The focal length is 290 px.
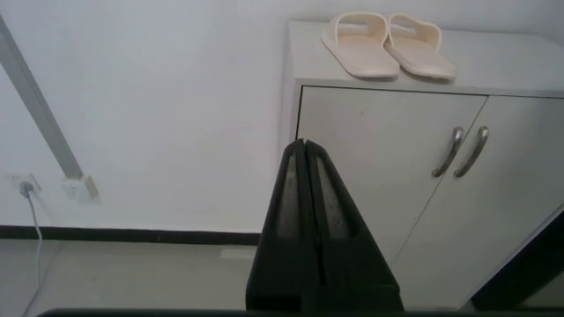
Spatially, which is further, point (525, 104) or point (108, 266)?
point (108, 266)

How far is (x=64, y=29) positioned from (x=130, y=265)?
61.9cm

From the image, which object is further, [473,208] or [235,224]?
[235,224]

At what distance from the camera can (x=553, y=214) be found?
484 millimetres

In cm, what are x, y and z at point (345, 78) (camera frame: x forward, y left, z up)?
(33.5, -7.7, 9.8)

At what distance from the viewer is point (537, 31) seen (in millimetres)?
578

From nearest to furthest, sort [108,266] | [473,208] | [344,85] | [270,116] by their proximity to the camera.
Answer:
[344,85]
[473,208]
[270,116]
[108,266]

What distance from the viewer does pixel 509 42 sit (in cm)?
51.2

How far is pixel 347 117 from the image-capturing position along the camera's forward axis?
0.367 metres

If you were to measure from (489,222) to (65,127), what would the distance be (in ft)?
2.888

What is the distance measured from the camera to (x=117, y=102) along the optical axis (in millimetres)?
600

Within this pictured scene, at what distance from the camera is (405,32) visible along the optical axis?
40.8 cm

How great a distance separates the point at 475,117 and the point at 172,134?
0.578 metres

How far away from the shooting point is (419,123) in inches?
15.00

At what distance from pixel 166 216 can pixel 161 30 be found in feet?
1.634

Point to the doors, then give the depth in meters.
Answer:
[387,167], 0.428 meters

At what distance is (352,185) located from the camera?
44.4 centimetres

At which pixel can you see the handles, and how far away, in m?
(473, 154), 0.389 m

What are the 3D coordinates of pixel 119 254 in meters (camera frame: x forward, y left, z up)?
(0.829, 0.473, -0.274)
